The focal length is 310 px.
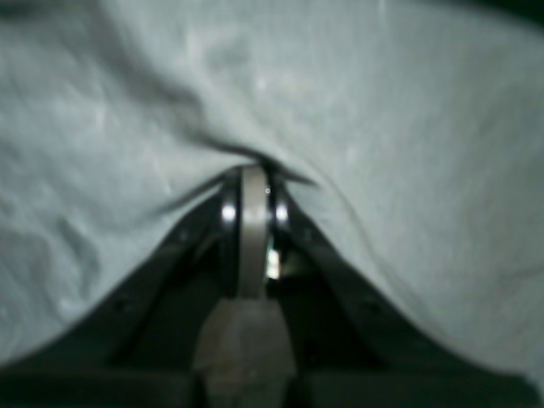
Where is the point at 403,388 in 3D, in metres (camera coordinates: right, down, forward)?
(0.018, 0.025, 0.043)

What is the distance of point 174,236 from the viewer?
3.25 inches

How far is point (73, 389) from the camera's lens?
37mm

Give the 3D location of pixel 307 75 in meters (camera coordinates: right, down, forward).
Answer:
(0.013, -0.047, 0.113)

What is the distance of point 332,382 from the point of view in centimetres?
4.2

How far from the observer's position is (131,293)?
0.206 ft

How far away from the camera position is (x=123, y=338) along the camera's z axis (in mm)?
52

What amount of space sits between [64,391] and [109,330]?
0.02 metres

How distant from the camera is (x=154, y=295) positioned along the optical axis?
6.3 centimetres

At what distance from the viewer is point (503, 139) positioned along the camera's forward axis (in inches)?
5.22

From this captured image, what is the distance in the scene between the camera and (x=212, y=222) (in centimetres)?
9.0

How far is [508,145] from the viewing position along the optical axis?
0.437 ft

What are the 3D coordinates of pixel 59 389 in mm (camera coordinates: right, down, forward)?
(-27, 24, 37)
